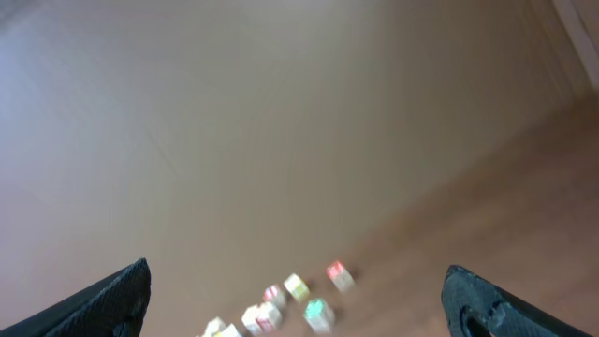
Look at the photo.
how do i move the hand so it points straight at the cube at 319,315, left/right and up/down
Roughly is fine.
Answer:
3 centimeters to the right / 31 centimeters down
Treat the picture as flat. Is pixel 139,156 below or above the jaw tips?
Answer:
above
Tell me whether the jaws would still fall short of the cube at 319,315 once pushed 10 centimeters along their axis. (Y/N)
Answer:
Y
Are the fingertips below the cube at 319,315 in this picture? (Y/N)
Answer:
N
